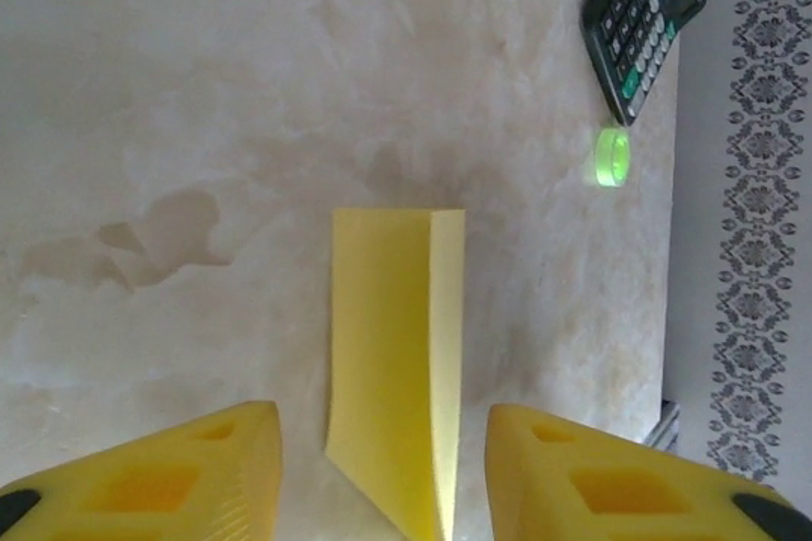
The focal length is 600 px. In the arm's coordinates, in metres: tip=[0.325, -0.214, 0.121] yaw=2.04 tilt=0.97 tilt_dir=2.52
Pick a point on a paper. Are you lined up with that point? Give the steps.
Paper: pixel (386, 332)
Spot straight below the gripper: (70, 325)
Gap right in the image ≈ 0.101 m
Gap up in the image ≈ -0.018 m
Image right, in the arm's axes = (cos(yaw), sin(yaw)) = (cos(2.04), sin(2.04)) = (-0.452, 0.892)
Image up, in the arm's axes = (-sin(yaw), cos(yaw)) = (-0.892, -0.452)
Move = gap right · image right + gap up · image up = 0.101 · (-0.452, 0.892) + (-0.018) · (-0.892, -0.452) = (-0.030, 0.098) m
Goal = tip + move = (0.325, -0.214) + (-0.030, 0.098) = (0.295, -0.116) m
Distance to move = √((-0.030)² + 0.098²) = 0.102 m
Lined up (within 0.02 m)? 0.102 ≥ 0.02, so no
